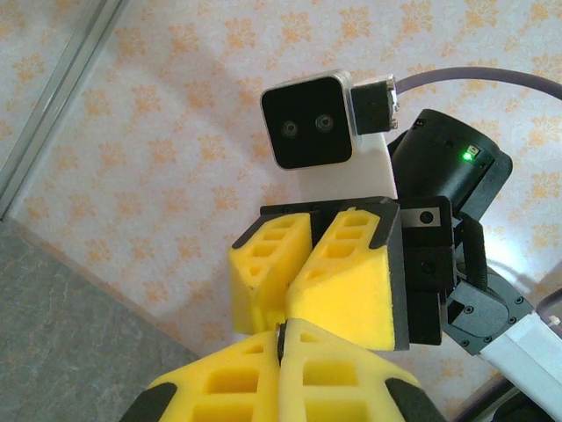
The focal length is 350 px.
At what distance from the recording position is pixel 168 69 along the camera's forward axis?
23.37 inches

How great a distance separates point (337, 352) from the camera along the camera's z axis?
75mm

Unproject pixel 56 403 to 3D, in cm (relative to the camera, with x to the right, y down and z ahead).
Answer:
(-29.1, 25.2, 45.2)

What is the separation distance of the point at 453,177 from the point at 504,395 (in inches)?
27.79

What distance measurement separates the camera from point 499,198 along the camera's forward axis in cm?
60.9

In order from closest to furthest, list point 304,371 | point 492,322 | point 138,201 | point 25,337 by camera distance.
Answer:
point 304,371 < point 492,322 < point 25,337 < point 138,201

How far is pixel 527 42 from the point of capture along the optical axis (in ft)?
1.77

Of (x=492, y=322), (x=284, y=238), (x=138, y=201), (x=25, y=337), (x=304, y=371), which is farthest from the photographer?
(x=138, y=201)

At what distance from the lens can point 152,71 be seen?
596mm

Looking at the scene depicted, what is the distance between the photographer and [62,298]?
1.924 ft

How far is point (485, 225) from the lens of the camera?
62.4 cm

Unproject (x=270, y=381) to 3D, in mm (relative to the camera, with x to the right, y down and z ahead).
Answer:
(-1, 34, 69)

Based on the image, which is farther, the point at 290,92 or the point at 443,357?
the point at 443,357

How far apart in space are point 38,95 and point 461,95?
0.71 metres

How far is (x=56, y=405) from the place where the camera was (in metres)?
0.45

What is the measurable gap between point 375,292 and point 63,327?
23.36 inches

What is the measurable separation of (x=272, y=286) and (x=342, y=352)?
4.6 cm

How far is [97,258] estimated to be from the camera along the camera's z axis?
697 mm

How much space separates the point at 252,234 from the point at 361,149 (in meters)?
0.07

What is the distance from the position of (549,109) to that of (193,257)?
0.68 meters

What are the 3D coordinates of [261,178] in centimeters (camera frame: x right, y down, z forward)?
(-2.8, -6.2, 63.3)

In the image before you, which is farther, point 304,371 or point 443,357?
point 443,357

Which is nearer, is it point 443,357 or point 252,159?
point 252,159
